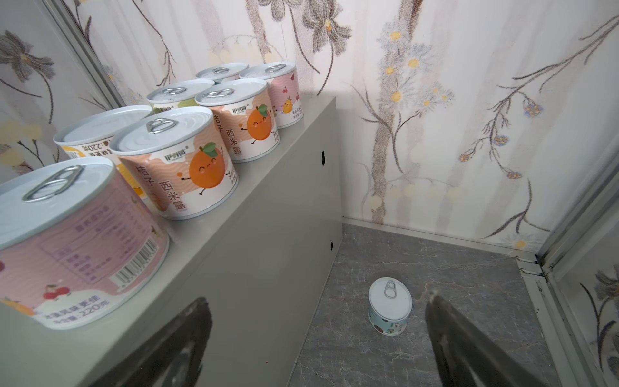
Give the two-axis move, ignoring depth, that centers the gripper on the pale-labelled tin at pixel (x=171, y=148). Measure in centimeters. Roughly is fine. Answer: 10 cm to the left and 4 cm up, roughly.
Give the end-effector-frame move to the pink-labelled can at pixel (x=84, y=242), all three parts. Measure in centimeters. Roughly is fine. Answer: Roughly 12 cm to the left, 1 cm up and 3 cm forward.
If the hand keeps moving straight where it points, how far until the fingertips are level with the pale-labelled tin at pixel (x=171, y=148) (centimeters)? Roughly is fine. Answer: 8 cm more.
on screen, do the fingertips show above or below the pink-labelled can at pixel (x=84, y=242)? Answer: The fingertips appear below the pink-labelled can at pixel (x=84, y=242) in the frame.
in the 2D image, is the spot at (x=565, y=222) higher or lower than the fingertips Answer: In the 2D image, the spot at (x=565, y=222) appears higher than the fingertips.
